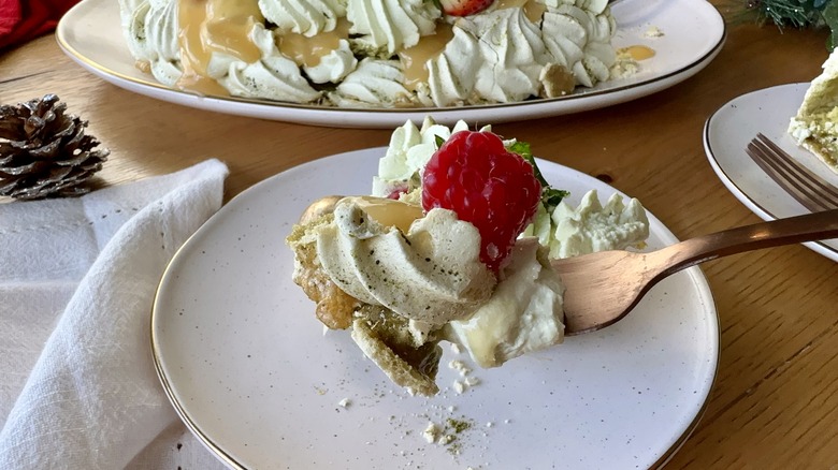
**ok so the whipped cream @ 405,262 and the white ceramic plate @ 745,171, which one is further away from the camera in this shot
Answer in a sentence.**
Looking at the whipped cream @ 405,262 and the white ceramic plate @ 745,171, the one further back is the white ceramic plate.

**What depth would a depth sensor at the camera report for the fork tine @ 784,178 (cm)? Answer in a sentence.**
The fork tine @ 784,178 sits 31.3 cm from the camera.

